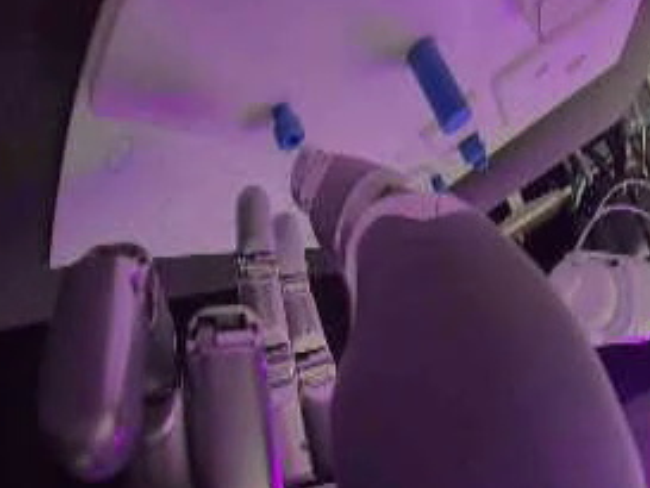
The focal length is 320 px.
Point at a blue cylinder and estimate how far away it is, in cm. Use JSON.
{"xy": [451, 108], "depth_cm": 13.3}
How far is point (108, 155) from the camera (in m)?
0.111
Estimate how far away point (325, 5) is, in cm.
11.1
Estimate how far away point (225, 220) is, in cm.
21.3
